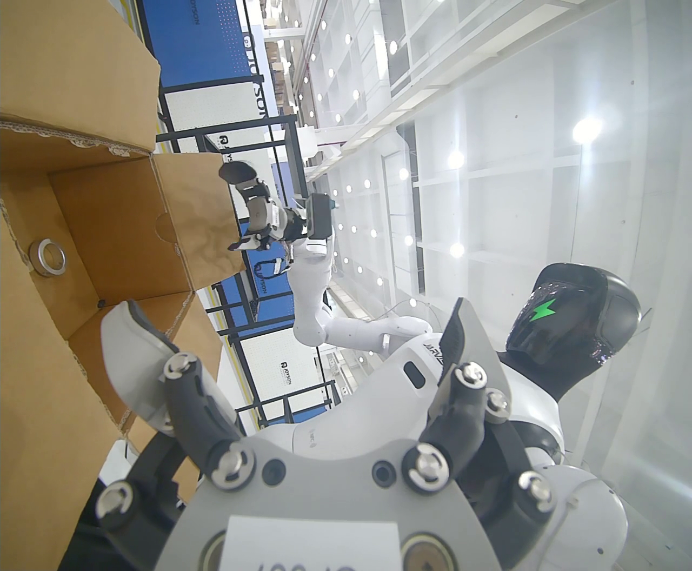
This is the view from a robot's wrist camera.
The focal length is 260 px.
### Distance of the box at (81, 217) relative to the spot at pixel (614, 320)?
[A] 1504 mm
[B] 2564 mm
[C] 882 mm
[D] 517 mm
C

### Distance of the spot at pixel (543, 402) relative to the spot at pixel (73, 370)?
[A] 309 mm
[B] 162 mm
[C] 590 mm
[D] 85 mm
C

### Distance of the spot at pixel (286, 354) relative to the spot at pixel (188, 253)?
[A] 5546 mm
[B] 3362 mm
B

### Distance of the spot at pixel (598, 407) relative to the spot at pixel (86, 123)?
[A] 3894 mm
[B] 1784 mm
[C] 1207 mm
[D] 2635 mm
A

